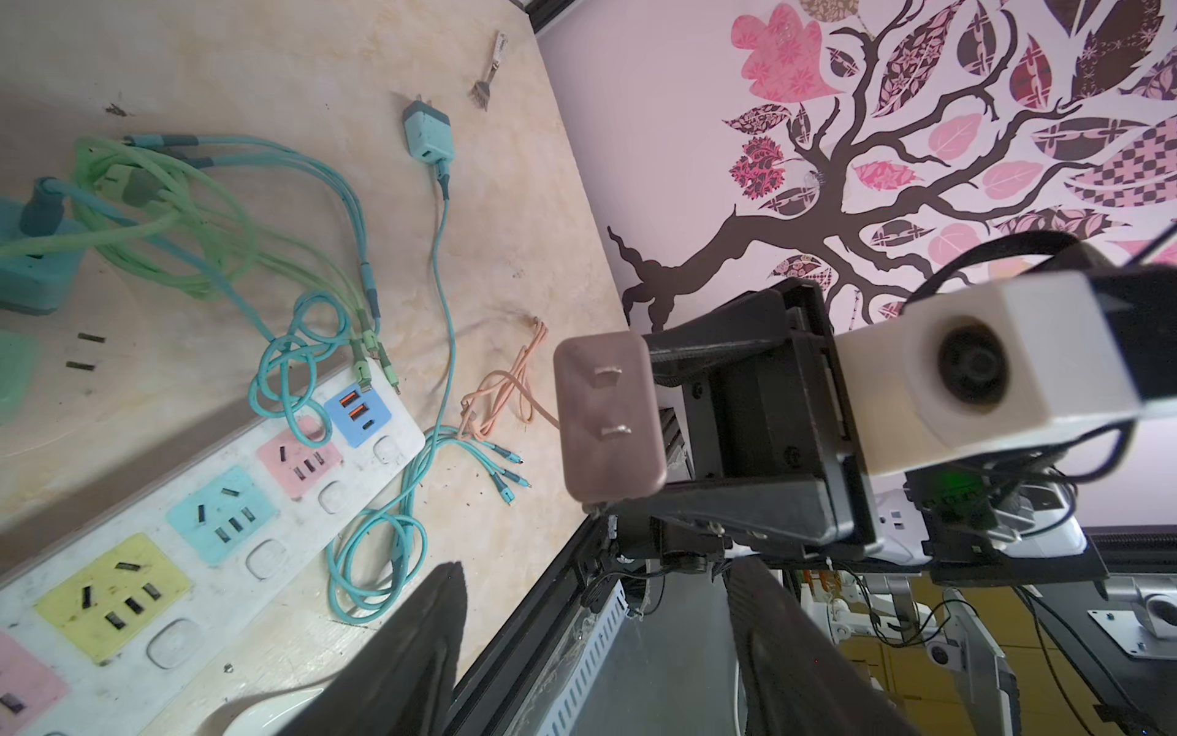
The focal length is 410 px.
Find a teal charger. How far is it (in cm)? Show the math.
Pixel: (428, 130)
Edges: (406, 136), (450, 127)
Span in pixels = √((450 − 406)² + (136 − 127)²) = 45 px
Real span ≈ 4.4 cm
Distance = focal length × real span ÷ span in pixels = 410 × 4.4 ÷ 45 = 40.1 cm
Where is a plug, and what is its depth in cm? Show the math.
Pixel: (609, 417)
Edges: (558, 425), (658, 412)
Span in pixels = √((658 − 558)² + (425 − 412)²) = 101 px
Real span ≈ 2.6 cm
Distance = focal length × real span ÷ span in pixels = 410 × 2.6 ÷ 101 = 10.6 cm
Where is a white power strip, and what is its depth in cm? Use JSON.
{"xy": [190, 548], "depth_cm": 19.6}
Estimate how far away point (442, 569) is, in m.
0.09
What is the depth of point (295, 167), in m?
0.31
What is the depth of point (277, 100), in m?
0.31
